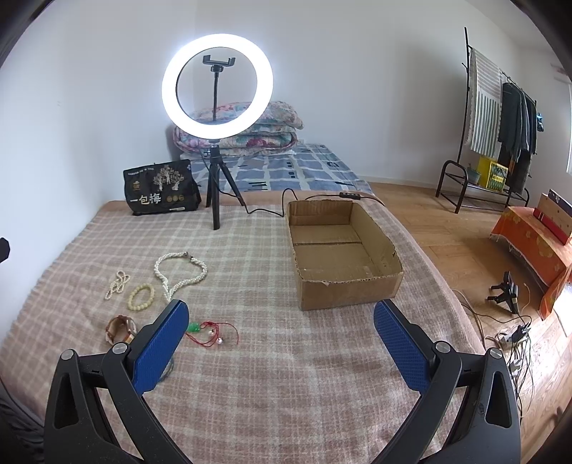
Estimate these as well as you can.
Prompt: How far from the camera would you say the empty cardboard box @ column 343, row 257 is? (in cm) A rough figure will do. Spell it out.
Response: Forty-two centimetres.

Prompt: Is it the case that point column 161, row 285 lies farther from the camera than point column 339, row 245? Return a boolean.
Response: False

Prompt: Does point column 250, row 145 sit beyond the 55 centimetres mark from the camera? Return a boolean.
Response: True

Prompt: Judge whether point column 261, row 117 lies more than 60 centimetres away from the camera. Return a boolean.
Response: True

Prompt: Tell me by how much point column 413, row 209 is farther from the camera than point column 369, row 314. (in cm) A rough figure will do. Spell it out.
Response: One hundred seven centimetres.

